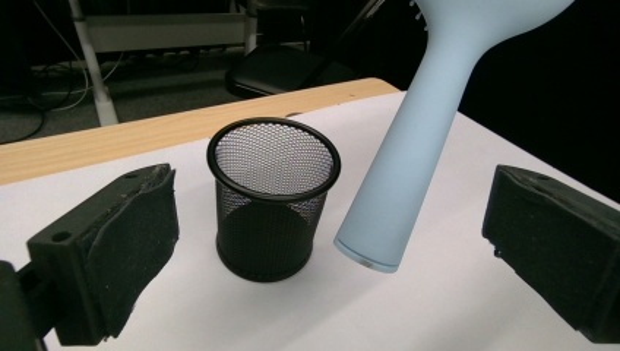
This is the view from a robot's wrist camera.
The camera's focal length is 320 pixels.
Q1. The cup at <272, 157> length? Answer in centimetres. Digits only.
A1. 13

Q2. If I'm looking through this camera, how far away is the cup at <272, 157>? Answer in centimetres. Digits only.
A2. 27

